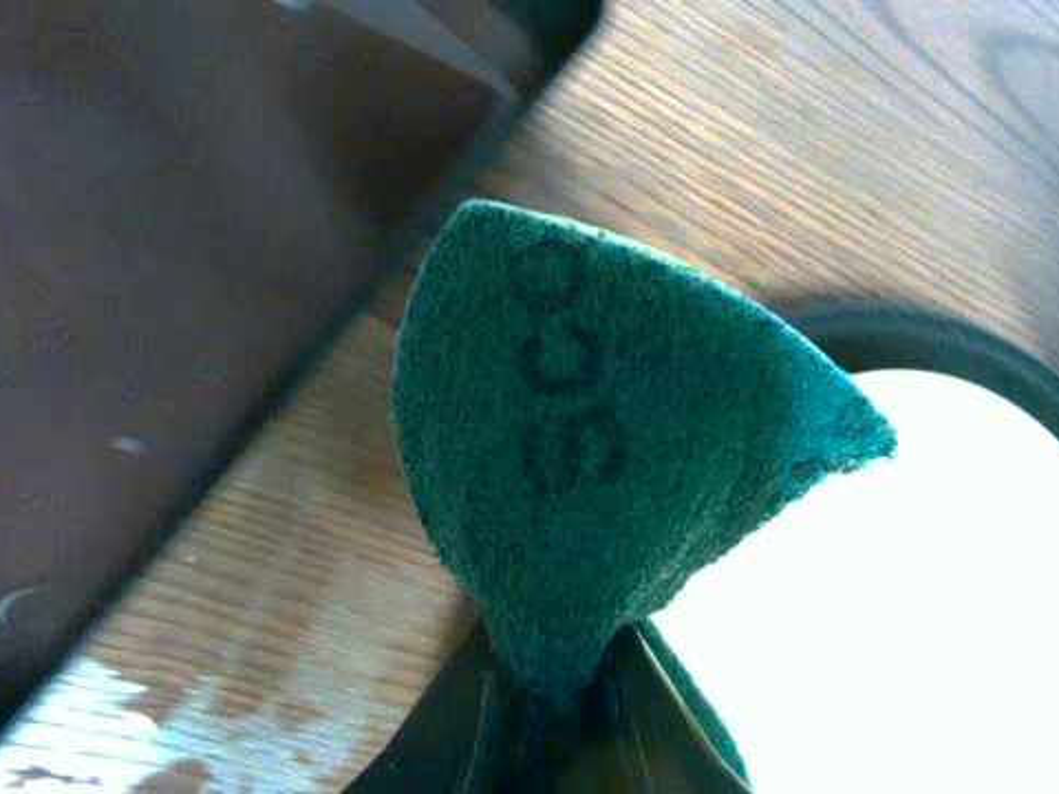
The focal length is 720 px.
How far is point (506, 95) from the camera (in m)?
0.238
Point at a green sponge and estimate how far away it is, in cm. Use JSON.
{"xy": [621, 411], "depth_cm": 7.8}
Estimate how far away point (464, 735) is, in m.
0.065
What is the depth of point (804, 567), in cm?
25.5
